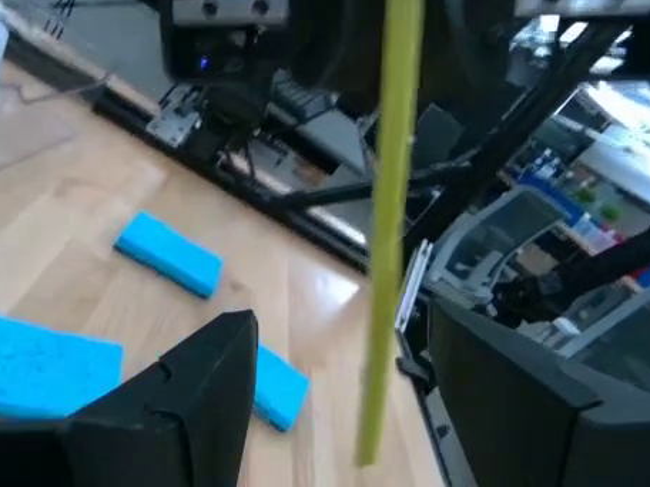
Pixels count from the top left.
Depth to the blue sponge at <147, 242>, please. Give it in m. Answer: 0.450 m.
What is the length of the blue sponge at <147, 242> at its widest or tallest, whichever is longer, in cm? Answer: 10.5 cm.
